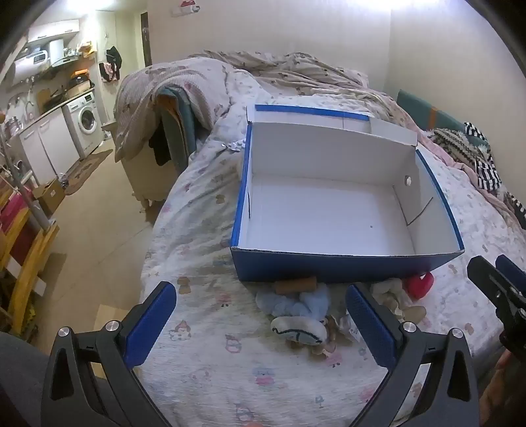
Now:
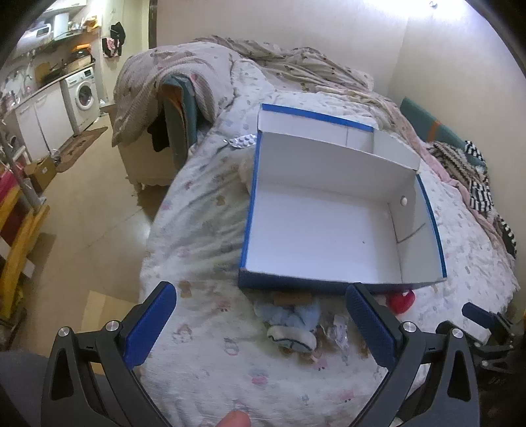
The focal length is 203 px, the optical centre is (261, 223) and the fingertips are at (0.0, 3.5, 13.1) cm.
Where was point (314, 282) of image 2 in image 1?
[313, 258]
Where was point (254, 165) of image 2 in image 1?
[246, 152]
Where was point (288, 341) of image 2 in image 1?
[294, 332]
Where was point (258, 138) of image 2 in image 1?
[249, 129]
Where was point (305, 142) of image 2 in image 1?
[298, 128]
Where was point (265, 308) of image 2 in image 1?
[267, 298]
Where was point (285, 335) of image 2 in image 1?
[289, 326]
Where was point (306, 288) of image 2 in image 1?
[308, 272]
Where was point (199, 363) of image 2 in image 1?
[198, 363]
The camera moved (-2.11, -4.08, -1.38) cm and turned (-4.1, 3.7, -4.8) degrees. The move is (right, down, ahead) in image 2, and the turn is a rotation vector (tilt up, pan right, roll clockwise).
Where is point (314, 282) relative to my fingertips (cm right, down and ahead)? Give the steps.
Same point in image 1: (313, 258)
Lens distortion: small
Corrected for the turn = (313, 258) rotated by (4.1, -3.7, 4.8) degrees = (296, 246)
Parallax in y = 246 - 282 = -36 px
Pixels from centre = 246 - 223 = 23 px
Depth = (focal length × move down - pixels from centre × move ahead) / parallax = (203 × (-4.08) - 23 × (-1.38)) / (-36) = (-828.24 - (-31.74)) / (-36) = -796.5 / (-36) = 22.1 cm
Right of the camera ≈ 6.2 cm
Down from the camera ≈ 6.9 cm
Offset = (right, down, depth) - fingertips = (6.2, 6.9, 22.1) - (0.0, 3.5, 13.1) = (6.2, 3.4, 9.0) cm
Between the fingers? no
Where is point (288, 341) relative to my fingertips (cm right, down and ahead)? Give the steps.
Same point in image 1: (294, 332)
Lens distortion: too large to triangulate
Estimated depth ≈ 22.7 cm
Right of the camera ≈ 3.6 cm
Down from the camera ≈ 15.2 cm
Offset = (right, down, depth) - fingertips = (3.6, 15.2, 22.7) - (0.0, 3.5, 13.1) = (3.6, 11.7, 9.6) cm
Between the fingers? no
